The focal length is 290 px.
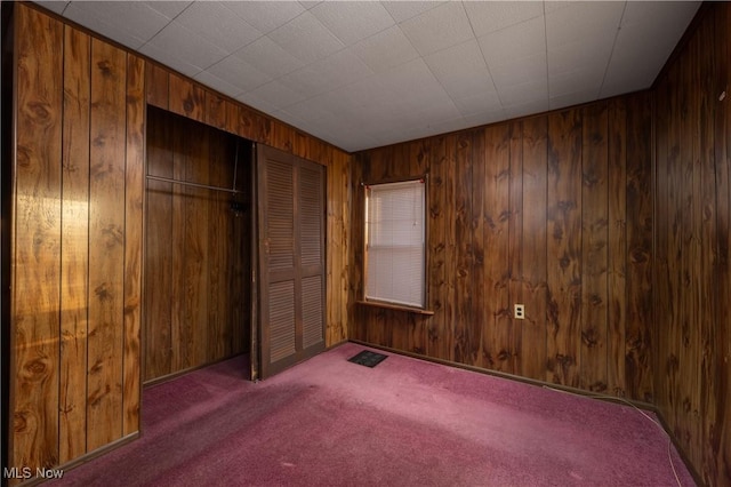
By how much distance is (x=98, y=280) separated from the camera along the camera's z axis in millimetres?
1743

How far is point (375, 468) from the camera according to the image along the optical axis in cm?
167

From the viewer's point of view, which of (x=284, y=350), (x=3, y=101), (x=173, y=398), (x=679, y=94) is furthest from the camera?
(x=284, y=350)

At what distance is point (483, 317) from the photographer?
2924 millimetres

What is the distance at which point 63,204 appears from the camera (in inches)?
63.3

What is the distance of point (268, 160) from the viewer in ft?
9.29

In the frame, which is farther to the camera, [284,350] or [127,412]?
[284,350]

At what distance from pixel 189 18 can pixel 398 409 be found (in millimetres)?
2894

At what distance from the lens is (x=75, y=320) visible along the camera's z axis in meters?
1.65

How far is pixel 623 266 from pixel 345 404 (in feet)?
8.28

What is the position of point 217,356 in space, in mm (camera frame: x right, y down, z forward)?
(-1653, 1257, 3223)

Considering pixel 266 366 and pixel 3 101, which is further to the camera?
pixel 266 366

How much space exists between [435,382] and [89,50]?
3515mm

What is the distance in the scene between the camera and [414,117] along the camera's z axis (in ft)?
9.11

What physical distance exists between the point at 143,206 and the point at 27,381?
1.09 m

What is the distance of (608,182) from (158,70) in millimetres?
3556

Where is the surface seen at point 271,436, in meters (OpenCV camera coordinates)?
(-0.64, 1.30, 1.94)

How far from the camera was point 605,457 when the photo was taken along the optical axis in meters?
1.76

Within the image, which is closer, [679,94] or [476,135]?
[679,94]

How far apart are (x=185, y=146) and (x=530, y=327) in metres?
3.85

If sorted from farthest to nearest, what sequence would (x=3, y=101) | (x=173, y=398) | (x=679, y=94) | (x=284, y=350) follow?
(x=284, y=350)
(x=173, y=398)
(x=679, y=94)
(x=3, y=101)

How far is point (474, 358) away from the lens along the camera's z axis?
2.97 m

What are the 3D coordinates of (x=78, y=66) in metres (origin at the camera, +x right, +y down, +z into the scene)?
(-1.65, -1.02, 1.66)
